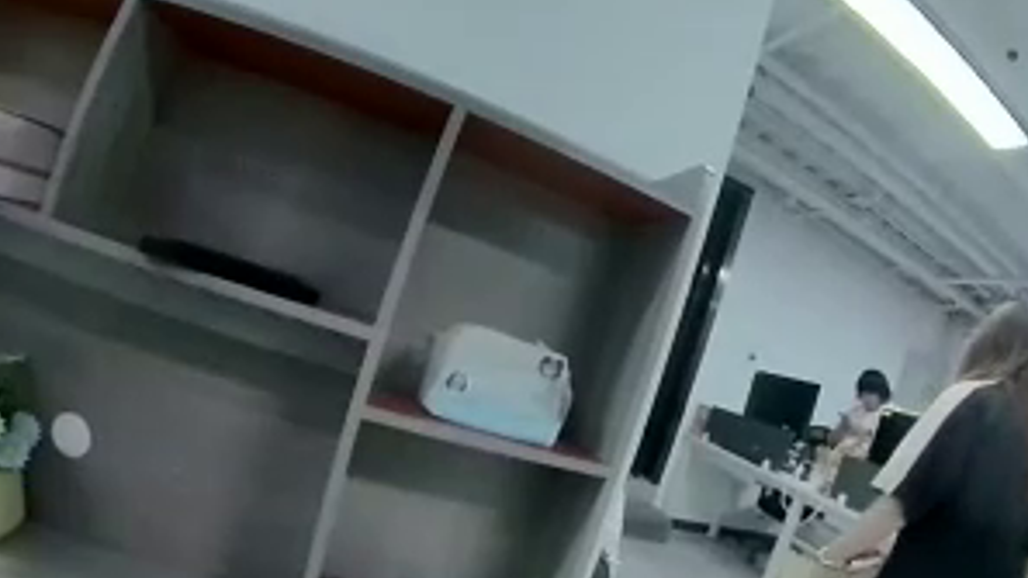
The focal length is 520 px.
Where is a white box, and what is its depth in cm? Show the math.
Location: (493, 378)
Edges: (428, 363), (568, 404)
Apparent span = sqrt((568 - 428)^2 + (404 - 363)^2) = 146 px
Actual span: about 14.0 cm
Distance from the camera = focal length * actual span / apparent span = 520 * 14.0 / 146 = 49.9 cm
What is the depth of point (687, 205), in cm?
50.1
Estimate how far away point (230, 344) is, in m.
0.471
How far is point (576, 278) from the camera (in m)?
0.599
